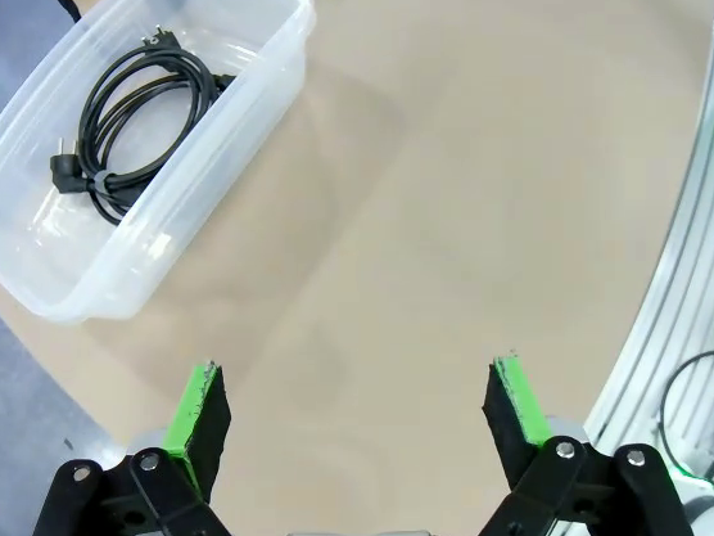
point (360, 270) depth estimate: 0.389 metres
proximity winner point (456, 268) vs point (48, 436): Point (456, 268)
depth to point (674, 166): 0.407 metres
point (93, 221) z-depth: 0.394 metres
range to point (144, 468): 0.090 metres
